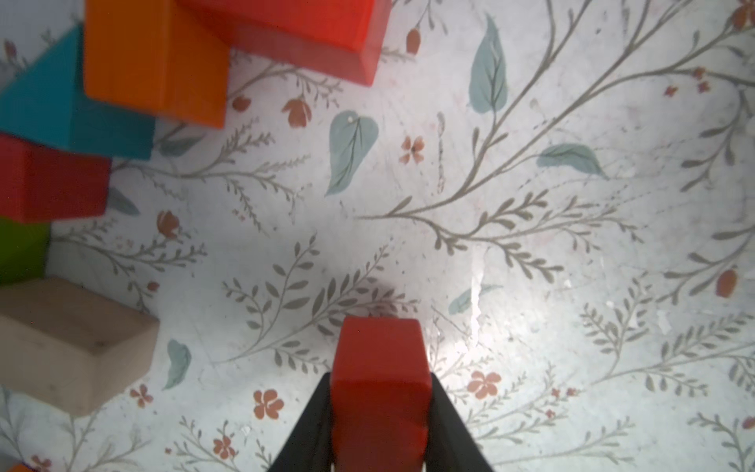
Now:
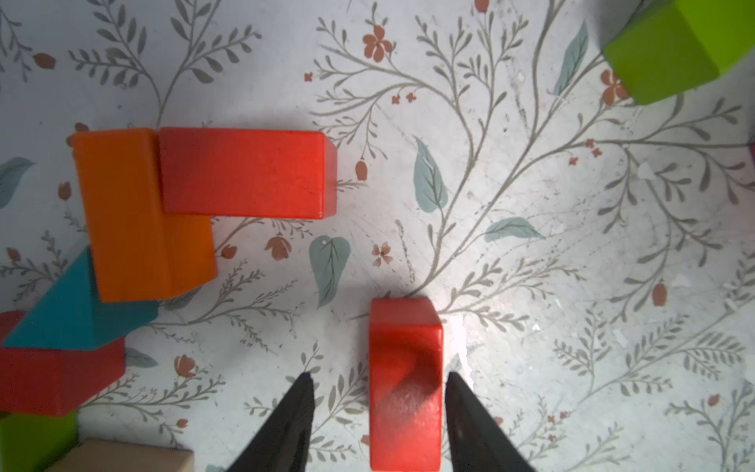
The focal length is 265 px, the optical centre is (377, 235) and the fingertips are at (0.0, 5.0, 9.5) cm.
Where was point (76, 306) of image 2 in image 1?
[56, 92]
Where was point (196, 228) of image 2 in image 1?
[210, 54]
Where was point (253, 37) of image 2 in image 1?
out of view
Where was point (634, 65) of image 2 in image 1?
out of view
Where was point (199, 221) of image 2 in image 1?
[215, 45]
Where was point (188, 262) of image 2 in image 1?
[193, 85]
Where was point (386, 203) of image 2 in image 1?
[433, 88]
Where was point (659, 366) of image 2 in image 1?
[698, 367]
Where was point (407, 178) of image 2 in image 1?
[464, 64]
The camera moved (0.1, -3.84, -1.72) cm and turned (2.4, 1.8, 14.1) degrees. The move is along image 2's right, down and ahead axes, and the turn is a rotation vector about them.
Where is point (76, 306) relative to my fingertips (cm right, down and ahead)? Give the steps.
Match in image 1: (56, 92)
Lens distortion: small, but non-square pixels can throw off triangulation
Estimated depth ≈ 10.2 cm
Right of the camera = (x − centre x) × depth ÷ focal length = (76 − 377) × 10.2 ÷ 265 = -11.6 cm
Down from the camera = (y − centre y) × depth ÷ focal length = (306 − 235) × 10.2 ÷ 265 = 2.7 cm
From the fingertips = (right, down, depth) − fingertips = (-11.6, 2.7, 10.2) − (0.0, 5.0, 9.5) = (-11.6, -2.3, 0.7) cm
Would closing now pinch that exact spot? no
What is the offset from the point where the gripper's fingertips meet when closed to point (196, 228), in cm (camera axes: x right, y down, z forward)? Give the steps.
Match in image 1: (210, 54)
Lens distortion: small
Without the rotation = (210, 54) rotated by (-2.4, -1.8, -14.1) degrees = (164, 112)
Shift in y = 112 − 228 = -116 px
Pixels from centre = 112 − 235 = -123 px
Depth = (focal length × move down − pixels from centre × move ahead) ÷ shift = (265 × (-3.84) − (-123) × (-1.72)) ÷ (-116) = (-1017.6 − 211.56) ÷ (-116) = -1229.16 ÷ (-116) = 10.6 cm
Right of the camera = (x − centre x) × depth ÷ focal length = (196 − 377) × 10.6 ÷ 265 = -7.2 cm
Down from the camera = (y − centre y) × depth ÷ focal length = (228 − 235) × 10.6 ÷ 265 = -0.3 cm
From the fingertips = (right, down, depth) − fingertips = (-7.2, -0.3, 10.6) − (0.0, 5.0, 9.5) = (-7.2, -5.3, 1.1) cm
Would closing now pinch that exact spot? no
